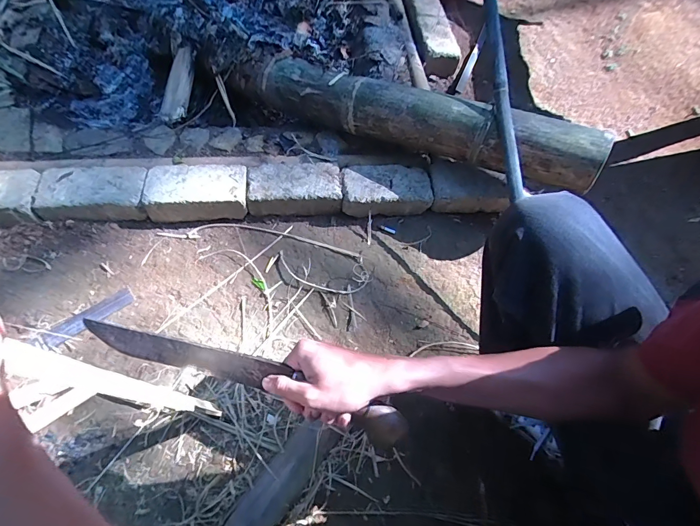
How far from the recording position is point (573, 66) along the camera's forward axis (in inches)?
51.13

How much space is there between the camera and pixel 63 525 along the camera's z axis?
11.0 centimetres

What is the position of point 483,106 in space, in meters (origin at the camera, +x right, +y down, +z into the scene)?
(0.277, -0.324, 0.774)

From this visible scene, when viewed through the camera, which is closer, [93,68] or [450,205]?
[450,205]

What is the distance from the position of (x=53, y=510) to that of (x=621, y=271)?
0.474 m

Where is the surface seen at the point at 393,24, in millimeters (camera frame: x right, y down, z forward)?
(138, -750, 1181)

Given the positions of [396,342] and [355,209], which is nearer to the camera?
[396,342]

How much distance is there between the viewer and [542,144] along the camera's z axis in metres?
0.729

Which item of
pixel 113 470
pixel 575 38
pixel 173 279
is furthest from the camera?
pixel 575 38

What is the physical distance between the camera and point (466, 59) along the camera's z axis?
3.937ft

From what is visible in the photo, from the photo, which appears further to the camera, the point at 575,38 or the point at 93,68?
the point at 575,38

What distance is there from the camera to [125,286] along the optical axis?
756 mm

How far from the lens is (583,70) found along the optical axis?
4.237ft

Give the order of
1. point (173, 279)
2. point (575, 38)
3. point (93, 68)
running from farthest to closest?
point (575, 38) → point (93, 68) → point (173, 279)

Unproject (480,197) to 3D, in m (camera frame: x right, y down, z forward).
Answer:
(0.303, -0.151, 0.868)

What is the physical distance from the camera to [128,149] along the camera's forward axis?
86.9 centimetres

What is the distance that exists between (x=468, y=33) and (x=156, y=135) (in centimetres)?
105.3

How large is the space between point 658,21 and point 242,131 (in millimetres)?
1687

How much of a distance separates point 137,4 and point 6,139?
61.9cm

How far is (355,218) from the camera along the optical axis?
0.876m

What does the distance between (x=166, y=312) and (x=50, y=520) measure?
68.7 centimetres

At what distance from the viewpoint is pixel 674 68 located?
52.28 inches

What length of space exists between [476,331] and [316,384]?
516mm
